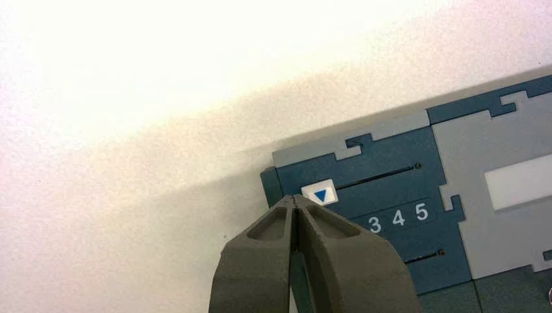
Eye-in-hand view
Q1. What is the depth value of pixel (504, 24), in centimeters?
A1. Approximately 25.7 centimeters.

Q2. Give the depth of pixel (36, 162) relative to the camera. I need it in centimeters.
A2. Its depth is about 26.3 centimeters.

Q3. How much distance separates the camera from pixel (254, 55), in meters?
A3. Depth: 0.260 meters.

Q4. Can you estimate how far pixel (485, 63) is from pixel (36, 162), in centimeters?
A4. Estimated: 42.9 centimeters.

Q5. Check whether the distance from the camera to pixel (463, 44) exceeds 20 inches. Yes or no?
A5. no

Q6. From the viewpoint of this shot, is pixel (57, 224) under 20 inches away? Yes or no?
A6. yes

